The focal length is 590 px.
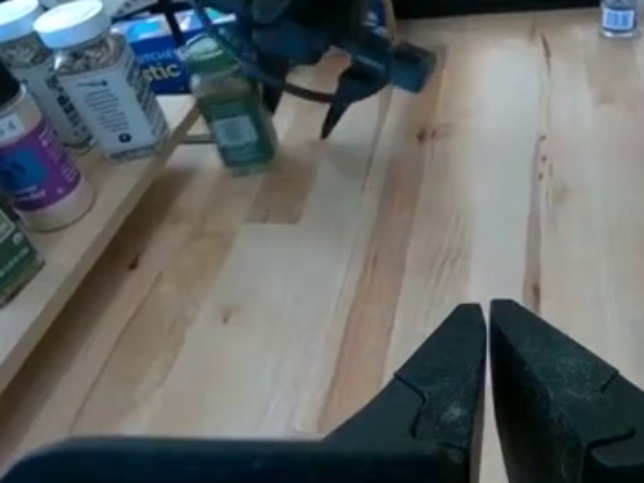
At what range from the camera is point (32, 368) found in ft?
1.342

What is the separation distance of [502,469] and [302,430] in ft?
0.351

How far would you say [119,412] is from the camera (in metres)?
0.366

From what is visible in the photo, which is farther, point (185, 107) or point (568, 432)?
point (185, 107)

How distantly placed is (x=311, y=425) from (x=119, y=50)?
28.8 centimetres

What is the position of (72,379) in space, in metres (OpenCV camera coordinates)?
(-0.150, 0.084, 0.394)

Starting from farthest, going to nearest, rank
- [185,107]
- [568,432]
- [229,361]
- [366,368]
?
[185,107] → [229,361] → [366,368] → [568,432]

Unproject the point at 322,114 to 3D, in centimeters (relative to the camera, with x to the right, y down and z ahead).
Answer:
(0.3, -11.6, 54.6)

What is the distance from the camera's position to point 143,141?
0.466m

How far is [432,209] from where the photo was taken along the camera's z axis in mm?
421

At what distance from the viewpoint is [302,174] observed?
0.489 metres

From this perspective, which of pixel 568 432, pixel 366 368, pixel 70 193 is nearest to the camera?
pixel 568 432

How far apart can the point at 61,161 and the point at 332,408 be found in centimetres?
24.0

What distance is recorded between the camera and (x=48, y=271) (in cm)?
40.3

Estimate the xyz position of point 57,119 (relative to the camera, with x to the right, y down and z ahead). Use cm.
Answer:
(-19.0, -9.0, 47.0)

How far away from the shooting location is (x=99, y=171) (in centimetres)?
47.2

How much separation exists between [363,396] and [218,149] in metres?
0.260

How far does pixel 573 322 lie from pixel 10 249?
1.093 ft

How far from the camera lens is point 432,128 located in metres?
0.492

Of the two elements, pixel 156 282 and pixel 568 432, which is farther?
pixel 156 282

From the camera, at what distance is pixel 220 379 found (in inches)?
14.31

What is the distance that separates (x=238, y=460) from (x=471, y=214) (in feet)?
1.276

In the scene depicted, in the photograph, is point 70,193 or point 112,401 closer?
point 112,401
